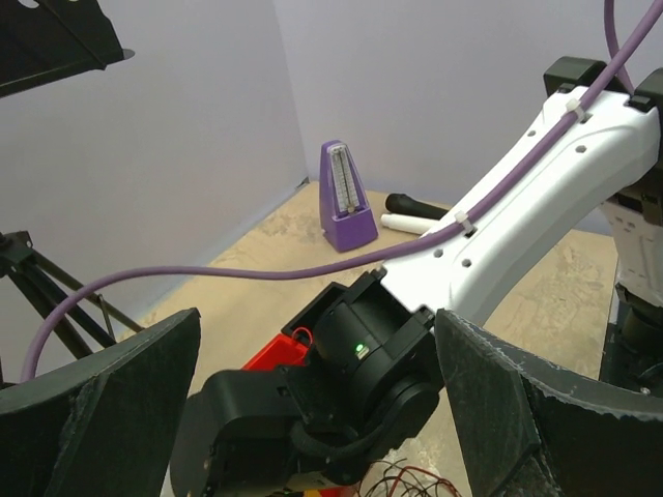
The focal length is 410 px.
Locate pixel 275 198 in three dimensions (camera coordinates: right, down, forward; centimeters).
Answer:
(-15.9, -13.5, 101.8)

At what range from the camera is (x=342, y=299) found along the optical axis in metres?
0.260

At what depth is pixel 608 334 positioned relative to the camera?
57.0 centimetres

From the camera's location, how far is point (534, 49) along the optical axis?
0.659 metres

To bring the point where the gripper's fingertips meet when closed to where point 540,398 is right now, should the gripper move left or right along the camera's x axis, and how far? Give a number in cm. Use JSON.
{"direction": "right", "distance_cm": 4.5}

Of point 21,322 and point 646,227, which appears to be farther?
point 21,322

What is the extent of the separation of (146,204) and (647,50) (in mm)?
847

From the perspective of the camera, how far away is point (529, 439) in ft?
0.255

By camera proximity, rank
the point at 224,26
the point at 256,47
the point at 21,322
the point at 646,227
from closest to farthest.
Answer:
the point at 646,227, the point at 21,322, the point at 224,26, the point at 256,47

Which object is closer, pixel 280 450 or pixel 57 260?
pixel 280 450

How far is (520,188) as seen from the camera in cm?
23.9

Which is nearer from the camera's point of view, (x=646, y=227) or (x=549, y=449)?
(x=549, y=449)

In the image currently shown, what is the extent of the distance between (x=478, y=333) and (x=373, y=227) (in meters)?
0.701

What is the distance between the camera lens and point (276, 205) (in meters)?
1.009

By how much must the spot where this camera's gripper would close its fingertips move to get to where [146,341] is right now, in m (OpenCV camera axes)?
(-0.043, 0.000, -0.040)

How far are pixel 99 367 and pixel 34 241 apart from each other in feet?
2.145

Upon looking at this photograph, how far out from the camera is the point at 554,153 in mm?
240

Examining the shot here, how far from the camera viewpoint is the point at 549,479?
2.79 inches

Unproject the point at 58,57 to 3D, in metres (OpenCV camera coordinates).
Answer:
(-0.264, -0.184, 0.377)

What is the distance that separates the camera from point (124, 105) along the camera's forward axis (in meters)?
0.666

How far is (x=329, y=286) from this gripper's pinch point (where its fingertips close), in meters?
0.466

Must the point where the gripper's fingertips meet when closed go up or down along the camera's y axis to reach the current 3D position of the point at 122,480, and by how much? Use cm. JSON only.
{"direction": "down", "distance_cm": 2.9}

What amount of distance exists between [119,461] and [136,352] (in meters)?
0.024

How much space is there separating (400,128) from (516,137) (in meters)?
0.243

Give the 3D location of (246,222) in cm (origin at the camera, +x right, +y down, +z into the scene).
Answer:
(-21.6, -7.0, 95.0)

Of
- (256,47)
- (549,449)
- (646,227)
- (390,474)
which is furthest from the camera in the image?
(256,47)

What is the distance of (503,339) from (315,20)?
0.734 metres
